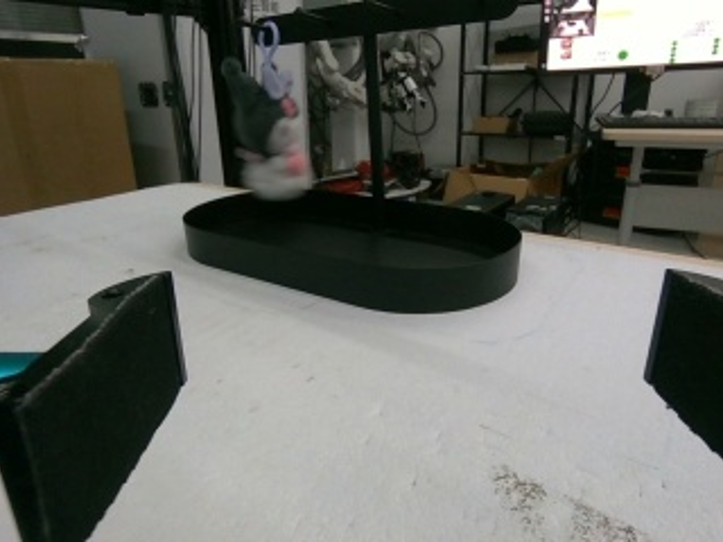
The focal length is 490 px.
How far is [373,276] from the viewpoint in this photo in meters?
0.303

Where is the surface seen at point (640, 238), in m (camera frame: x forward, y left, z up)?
(2.496, -1.426, 0.168)

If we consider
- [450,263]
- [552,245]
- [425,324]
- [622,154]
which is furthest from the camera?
[622,154]

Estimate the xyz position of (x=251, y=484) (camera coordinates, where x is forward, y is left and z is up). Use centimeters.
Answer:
(18.0, 4.0, -7.8)

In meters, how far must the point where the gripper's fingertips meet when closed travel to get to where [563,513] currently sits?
0.108

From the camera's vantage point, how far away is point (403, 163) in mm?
3410

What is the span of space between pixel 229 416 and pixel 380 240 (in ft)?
0.832

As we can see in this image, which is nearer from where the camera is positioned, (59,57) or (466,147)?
(59,57)

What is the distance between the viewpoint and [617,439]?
0.641ft

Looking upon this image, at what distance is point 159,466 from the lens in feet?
0.619

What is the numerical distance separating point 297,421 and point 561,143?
3297 mm

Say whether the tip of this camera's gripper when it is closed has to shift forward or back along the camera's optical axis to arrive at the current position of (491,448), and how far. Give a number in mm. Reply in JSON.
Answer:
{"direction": "forward", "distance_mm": 81}

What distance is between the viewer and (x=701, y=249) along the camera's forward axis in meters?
2.223

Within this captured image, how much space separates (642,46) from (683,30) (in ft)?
0.338

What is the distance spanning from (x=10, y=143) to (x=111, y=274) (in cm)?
176.1

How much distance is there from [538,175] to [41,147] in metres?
2.147

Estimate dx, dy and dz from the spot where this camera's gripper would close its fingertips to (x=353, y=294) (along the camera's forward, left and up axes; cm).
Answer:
(20.3, 1.4, -0.9)

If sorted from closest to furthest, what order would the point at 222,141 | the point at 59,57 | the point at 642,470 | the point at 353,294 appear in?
the point at 642,470, the point at 353,294, the point at 222,141, the point at 59,57

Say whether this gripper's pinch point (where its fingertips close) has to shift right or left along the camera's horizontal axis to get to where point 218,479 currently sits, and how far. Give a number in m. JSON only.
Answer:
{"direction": "left", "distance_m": 0.062}

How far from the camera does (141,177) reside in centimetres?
242.8

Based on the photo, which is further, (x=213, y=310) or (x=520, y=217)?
(x=520, y=217)

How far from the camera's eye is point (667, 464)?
18.2 cm

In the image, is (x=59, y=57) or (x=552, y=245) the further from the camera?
(x=59, y=57)

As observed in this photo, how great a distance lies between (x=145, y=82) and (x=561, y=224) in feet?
6.188

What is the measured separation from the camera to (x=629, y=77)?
157.1 cm

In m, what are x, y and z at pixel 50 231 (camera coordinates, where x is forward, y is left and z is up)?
(0.508, 0.324, 0.041)

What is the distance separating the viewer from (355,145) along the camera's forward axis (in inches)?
130.59
